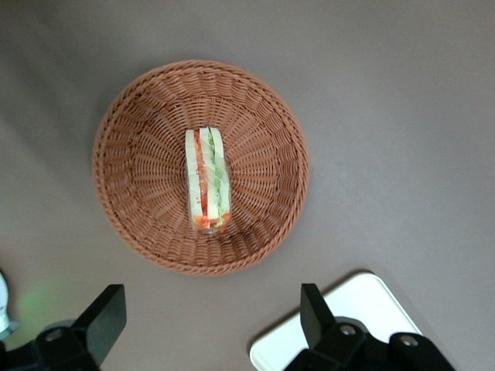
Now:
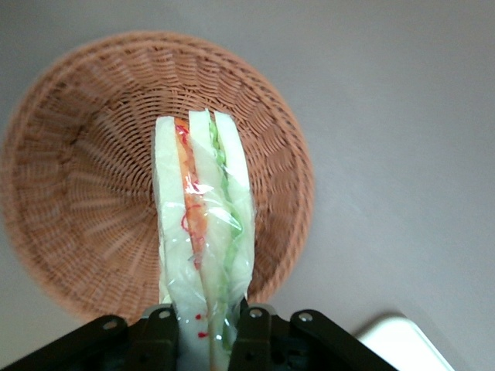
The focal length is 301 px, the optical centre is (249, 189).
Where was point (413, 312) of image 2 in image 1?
[380, 270]
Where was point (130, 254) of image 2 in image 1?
[175, 215]
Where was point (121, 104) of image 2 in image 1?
[175, 107]
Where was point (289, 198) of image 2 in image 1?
[292, 180]
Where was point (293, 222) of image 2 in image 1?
[293, 198]
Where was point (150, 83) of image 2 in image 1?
[196, 92]
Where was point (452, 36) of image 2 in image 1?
[419, 67]
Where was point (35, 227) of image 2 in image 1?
[113, 192]
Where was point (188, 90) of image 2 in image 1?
[223, 98]
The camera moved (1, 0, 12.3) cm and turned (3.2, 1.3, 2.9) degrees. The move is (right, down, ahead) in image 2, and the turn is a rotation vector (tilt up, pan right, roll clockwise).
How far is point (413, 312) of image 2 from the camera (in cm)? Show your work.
In image 1: (380, 270)
Lens distortion: small
With the camera's turn undone = (380, 270) rotated by (-3.2, -1.3, -2.9) degrees = (378, 281)
Shift in x = 378 - 413 = -35 px
Pixels from centre = 378 - 249 = 129 px
Depth = (focal length * move right - pixels from centre * move ahead) / shift = (301 * 1 - 129 * 12.3) / (-35) = (301 - 1586.7) / (-35) = -1285.7 / (-35) = 36.7 cm
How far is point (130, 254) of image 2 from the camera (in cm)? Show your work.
In image 1: (175, 215)
Lens distortion: small
With the camera's turn undone = (175, 215) rotated by (-3.2, -1.3, -2.9) degrees = (169, 236)
Shift in x = 169 - 130 = 39 px
Pixels from centre = 169 - 249 = -80 px
Depth = (focal length * move right - pixels from centre * move ahead) / shift = (301 * 1 - (-80) * 12.3) / 39 = (301 - (-984)) / 39 = 1285 / 39 = 32.9 cm
